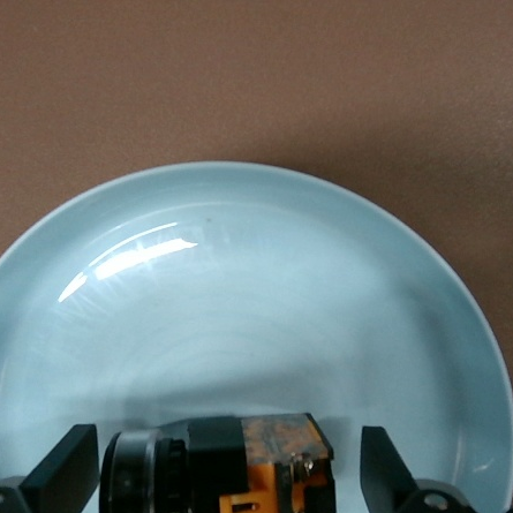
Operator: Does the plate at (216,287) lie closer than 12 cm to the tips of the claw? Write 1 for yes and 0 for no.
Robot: 1
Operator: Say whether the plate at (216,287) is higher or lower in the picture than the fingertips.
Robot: higher
